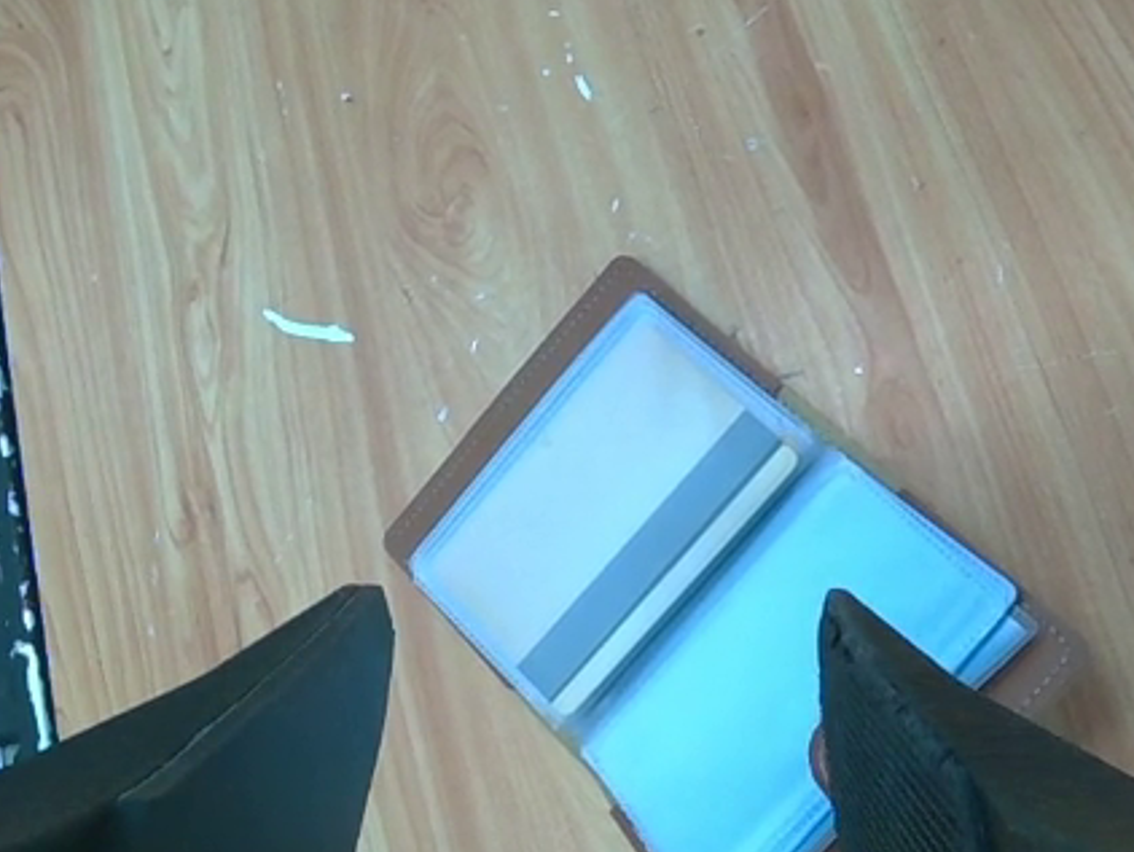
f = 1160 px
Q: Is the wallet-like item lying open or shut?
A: It is lying open.
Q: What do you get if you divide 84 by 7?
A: Dividing 84 by 7 gives 12.
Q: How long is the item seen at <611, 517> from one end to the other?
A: approximately 0.093 m
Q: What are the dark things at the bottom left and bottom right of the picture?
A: The gripper's fingers
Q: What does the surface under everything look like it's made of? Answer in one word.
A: Wood
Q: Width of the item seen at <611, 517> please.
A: approximately 0.059 m
